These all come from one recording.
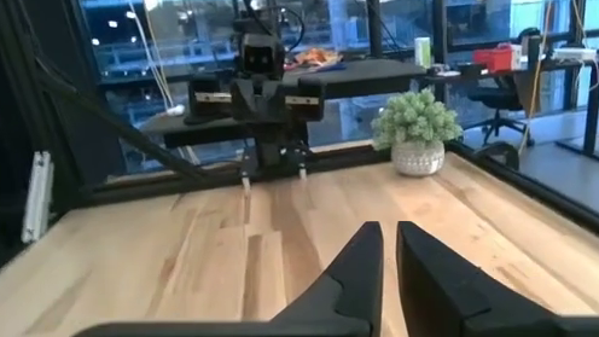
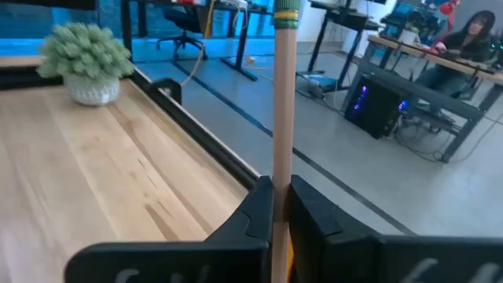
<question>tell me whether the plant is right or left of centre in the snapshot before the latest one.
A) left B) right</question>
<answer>B</answer>
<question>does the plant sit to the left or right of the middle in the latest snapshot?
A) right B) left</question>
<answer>B</answer>
